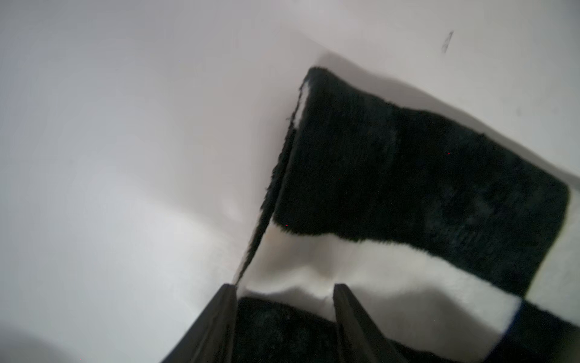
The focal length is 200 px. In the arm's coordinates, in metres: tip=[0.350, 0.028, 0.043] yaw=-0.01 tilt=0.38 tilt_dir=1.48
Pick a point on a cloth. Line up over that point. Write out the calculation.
Cloth: at (407, 210)
Going straight down, the gripper lands at: (286, 263)
Gap right in the image ≈ 0.071 m
Gap up in the image ≈ 0.031 m
Image right, in the arm's axes = (cos(yaw), sin(yaw)) = (cos(-0.01), sin(-0.01)) = (1.000, -0.010)
Image up, in the arm's axes = (-sin(yaw), cos(yaw)) = (0.010, 1.000)
Move = gap right · image right + gap up · image up = 0.071 · (1.000, -0.010) + 0.031 · (0.010, 1.000) = (0.071, 0.030) m
New position = tip + move = (0.350, 0.028) + (0.071, 0.030) = (0.421, 0.058) m
Distance to move = √(0.071² + 0.030²) = 0.077 m
Lined up to begin with (within 0.02 m)? 0.077 ≥ 0.02, so no
